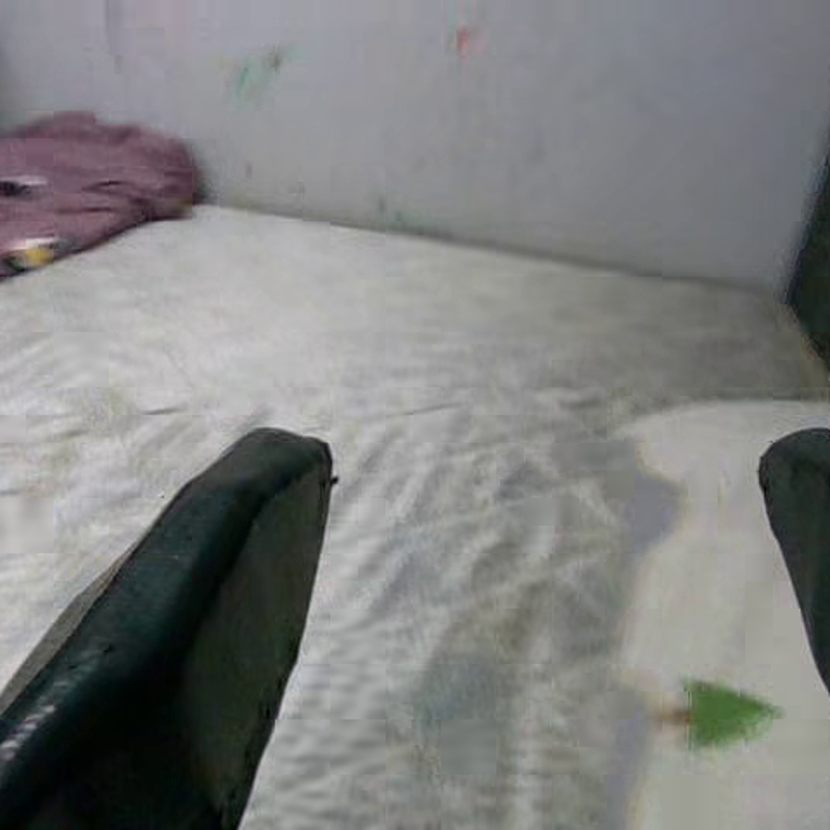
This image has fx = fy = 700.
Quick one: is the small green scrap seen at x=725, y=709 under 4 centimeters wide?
Yes.

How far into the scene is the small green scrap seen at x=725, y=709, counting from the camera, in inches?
14.1 inches.

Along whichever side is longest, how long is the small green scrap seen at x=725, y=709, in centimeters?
4.6 centimeters.

